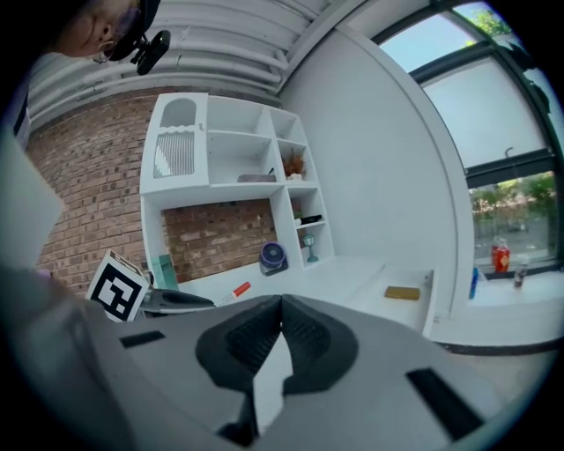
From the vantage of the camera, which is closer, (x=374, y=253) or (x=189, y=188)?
(x=189, y=188)

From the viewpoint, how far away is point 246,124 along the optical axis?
2.801ft

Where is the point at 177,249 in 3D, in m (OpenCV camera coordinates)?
(-0.629, 0.131, 0.660)

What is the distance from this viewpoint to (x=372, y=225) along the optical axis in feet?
2.421

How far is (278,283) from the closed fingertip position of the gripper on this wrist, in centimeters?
57.3

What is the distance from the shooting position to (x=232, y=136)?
2.061 feet

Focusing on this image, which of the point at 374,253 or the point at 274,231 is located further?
the point at 274,231

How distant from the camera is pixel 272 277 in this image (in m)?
0.736

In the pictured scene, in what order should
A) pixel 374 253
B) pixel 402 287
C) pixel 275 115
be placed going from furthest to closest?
pixel 275 115, pixel 374 253, pixel 402 287

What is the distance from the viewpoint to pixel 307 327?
0.070m

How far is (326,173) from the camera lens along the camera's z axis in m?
0.937

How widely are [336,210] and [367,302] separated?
2.116 ft

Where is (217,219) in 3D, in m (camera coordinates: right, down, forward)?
(-0.431, -0.051, 0.807)

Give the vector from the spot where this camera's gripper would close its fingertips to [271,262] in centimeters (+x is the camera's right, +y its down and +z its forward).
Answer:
(-6.1, 15.1, 64.2)

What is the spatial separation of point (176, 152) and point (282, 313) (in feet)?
2.361

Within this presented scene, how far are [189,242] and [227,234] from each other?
0.811 ft

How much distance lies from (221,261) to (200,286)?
0.205 metres

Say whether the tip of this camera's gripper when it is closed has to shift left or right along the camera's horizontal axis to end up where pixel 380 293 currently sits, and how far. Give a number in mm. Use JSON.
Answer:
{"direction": "right", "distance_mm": 442}

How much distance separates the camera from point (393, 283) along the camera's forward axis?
510 mm

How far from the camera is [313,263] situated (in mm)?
766

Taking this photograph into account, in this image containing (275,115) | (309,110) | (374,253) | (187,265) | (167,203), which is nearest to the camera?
(167,203)

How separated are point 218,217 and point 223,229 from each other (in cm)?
8.8

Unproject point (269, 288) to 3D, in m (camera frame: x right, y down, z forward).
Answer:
(-0.068, 0.286, 0.589)

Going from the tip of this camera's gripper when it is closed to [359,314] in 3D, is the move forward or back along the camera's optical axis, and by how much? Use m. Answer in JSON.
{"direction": "back", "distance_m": 0.041}

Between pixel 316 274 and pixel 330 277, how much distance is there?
8.8 cm

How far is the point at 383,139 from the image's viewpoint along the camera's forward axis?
1.890 feet

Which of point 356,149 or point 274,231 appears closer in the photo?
point 356,149
